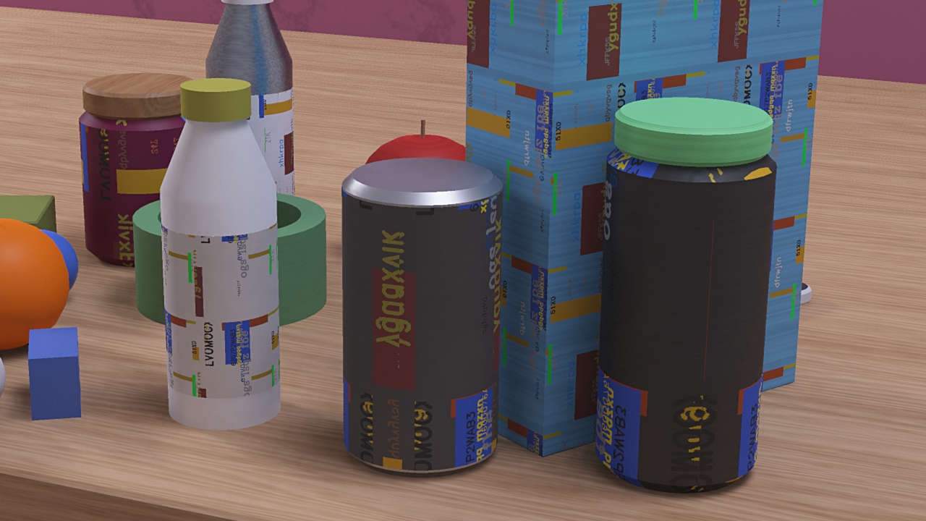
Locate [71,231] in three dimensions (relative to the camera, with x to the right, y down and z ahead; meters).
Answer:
(-0.240, -0.018, 1.048)

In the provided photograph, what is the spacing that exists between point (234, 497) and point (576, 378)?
0.153 m

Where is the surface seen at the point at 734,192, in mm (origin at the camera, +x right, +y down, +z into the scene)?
(104, -26, 656)

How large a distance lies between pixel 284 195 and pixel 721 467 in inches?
13.81

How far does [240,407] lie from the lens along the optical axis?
752 mm

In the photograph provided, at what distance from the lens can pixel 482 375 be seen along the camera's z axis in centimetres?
70.3

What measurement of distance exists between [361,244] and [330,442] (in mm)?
104

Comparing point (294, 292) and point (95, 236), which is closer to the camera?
point (294, 292)

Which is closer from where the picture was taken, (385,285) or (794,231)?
(385,285)

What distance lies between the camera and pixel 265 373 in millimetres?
756

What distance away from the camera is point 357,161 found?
4.035 feet

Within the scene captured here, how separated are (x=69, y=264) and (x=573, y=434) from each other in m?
0.313

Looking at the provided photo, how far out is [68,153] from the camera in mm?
1239

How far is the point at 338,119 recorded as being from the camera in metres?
1.360

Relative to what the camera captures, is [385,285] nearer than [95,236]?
Yes

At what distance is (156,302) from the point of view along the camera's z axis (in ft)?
2.904

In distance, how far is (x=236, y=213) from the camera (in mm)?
726
